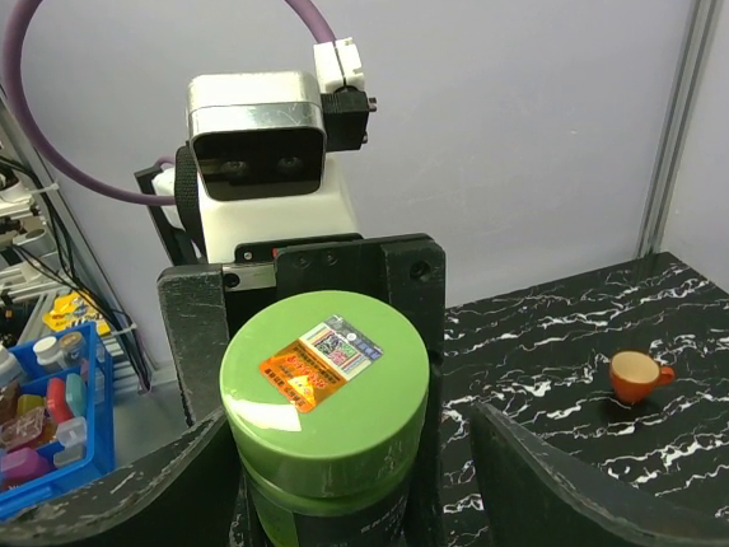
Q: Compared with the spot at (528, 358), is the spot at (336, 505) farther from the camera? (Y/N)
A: N.
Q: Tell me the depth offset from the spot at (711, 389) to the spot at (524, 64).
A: 11.4cm.
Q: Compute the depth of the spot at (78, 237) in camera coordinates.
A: 68.0cm.
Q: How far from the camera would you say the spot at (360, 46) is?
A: 70.6cm.
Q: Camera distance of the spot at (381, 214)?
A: 87.4cm.
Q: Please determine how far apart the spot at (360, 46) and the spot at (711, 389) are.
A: 67.7cm.
